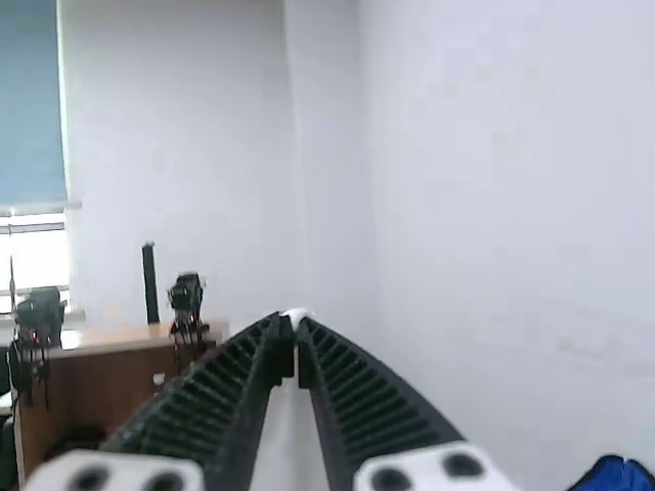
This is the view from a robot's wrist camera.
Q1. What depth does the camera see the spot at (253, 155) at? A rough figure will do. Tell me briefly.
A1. About 1.6 meters from the camera.

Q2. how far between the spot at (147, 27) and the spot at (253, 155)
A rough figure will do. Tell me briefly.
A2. roughly 0.6 meters

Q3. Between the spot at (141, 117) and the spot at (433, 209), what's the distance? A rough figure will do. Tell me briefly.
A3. Straight line: 1.1 meters.

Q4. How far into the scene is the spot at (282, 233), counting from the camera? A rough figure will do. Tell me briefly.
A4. It's about 1.6 meters away.

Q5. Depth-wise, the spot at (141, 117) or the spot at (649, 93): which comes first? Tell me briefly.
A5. Looks like the spot at (649, 93).

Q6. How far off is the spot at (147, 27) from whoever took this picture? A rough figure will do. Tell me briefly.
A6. About 1.6 meters from the camera.

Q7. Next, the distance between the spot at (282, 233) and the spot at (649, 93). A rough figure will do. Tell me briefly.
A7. Around 1.2 meters, point to point.

